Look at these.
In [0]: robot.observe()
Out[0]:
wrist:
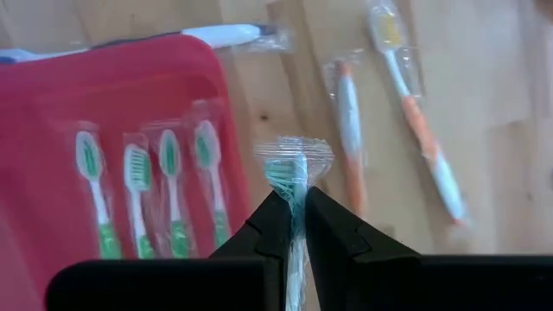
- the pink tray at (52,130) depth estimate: 18.7 centimetres
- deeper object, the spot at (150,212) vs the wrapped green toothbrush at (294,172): The spot at (150,212)
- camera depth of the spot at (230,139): 19.8 centimetres
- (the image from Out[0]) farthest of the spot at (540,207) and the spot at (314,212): The spot at (540,207)
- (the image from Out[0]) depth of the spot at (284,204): 8.8 centimetres
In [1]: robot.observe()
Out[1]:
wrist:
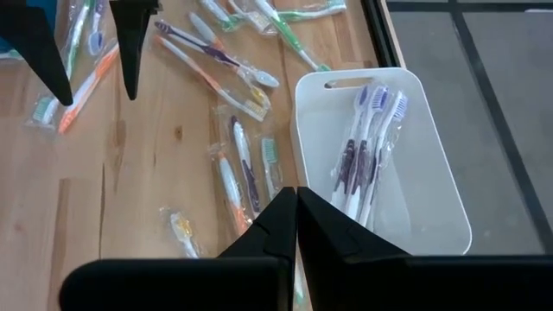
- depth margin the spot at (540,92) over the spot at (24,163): 120.1 centimetres
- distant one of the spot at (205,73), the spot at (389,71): The spot at (205,73)
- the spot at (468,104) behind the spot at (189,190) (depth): 110.7 centimetres
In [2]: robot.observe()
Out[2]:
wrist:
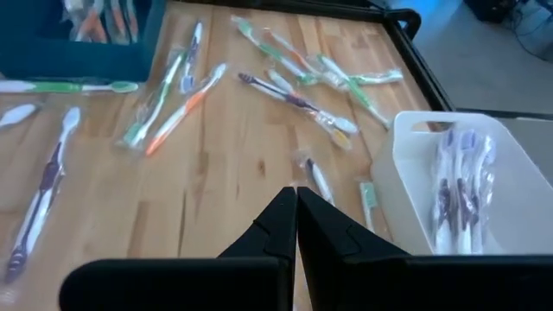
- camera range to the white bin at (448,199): 28.2 centimetres
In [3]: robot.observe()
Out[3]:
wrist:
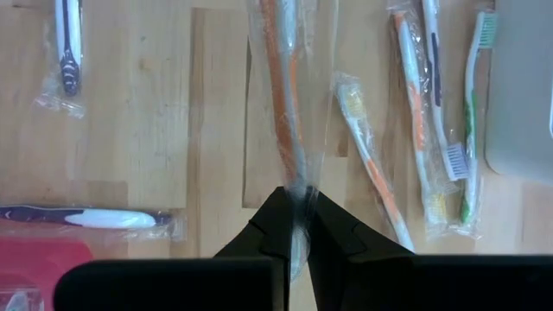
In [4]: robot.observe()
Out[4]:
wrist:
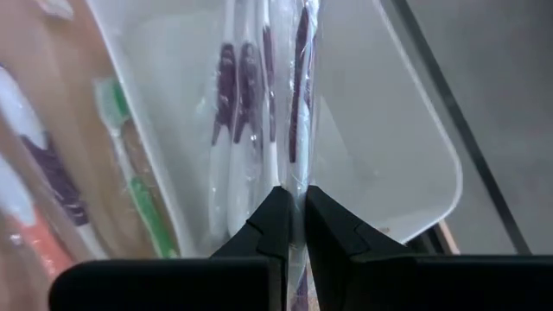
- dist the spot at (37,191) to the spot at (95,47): 9.8 centimetres
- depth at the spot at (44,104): 17.1 centimetres
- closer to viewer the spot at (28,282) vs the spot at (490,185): The spot at (28,282)
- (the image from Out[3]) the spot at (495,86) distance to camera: 24.3 centimetres
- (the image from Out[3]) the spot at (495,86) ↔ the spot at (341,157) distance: 15.0 centimetres
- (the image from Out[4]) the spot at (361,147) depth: 19.3 centimetres
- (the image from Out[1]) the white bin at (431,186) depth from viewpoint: 28.8 centimetres
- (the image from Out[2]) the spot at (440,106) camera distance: 42.5 centimetres
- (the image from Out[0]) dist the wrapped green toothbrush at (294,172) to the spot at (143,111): 13.4 centimetres
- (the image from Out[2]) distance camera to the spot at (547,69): 235.5 centimetres
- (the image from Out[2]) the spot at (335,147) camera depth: 36.2 centimetres
